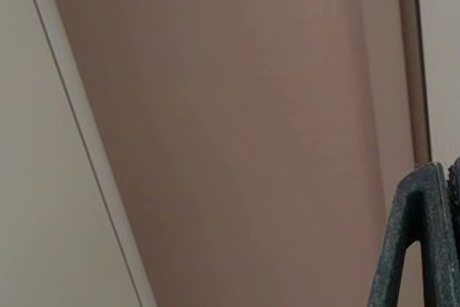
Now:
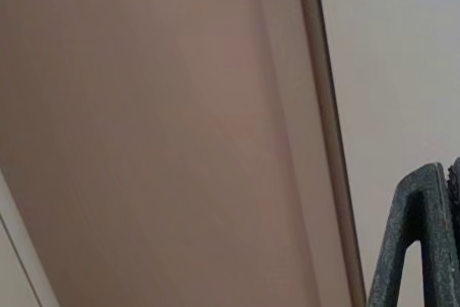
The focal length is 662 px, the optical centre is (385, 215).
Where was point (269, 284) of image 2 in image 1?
[334, 196]
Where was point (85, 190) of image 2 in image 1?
[153, 80]
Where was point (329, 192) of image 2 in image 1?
[404, 92]
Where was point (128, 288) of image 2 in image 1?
[190, 190]
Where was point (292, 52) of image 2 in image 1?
out of view
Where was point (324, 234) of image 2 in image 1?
[395, 140]
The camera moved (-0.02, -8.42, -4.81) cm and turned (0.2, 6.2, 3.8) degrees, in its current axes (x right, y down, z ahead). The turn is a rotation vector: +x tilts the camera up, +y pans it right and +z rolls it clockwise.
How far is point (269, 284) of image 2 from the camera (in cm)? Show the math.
In image 1: (334, 196)
Lens distortion: small
With the camera's turn undone = (334, 196) rotated by (-0.2, -6.2, -3.8) degrees = (260, 204)
Disparity in y = 204 - 284 = -80 px
Pixels from centre = 204 - 215 = -11 px
Depth = (focal length · move down - pixels from centre · move ahead) / disparity = (662 · (-8.42) - (-11) · (-4.81)) / (-80) = (-5574.04 - 52.91) / (-80) = -5626.95 / (-80) = 70.3 cm
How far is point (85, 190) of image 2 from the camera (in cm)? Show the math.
In image 1: (153, 80)
Lens distortion: small
With the camera's turn undone = (153, 80) rotated by (-0.2, -6.2, -3.8) degrees = (60, 95)
Disparity in y = 95 - 190 = -95 px
Pixels from centre = 95 - 215 = -120 px
Depth = (focal length · move down - pixels from centre · move ahead) / disparity = (662 · (-8.42) - (-120) · (-4.81)) / (-95) = (-5574.04 - 577.2) / (-95) = -6151.24 / (-95) = 64.7 cm
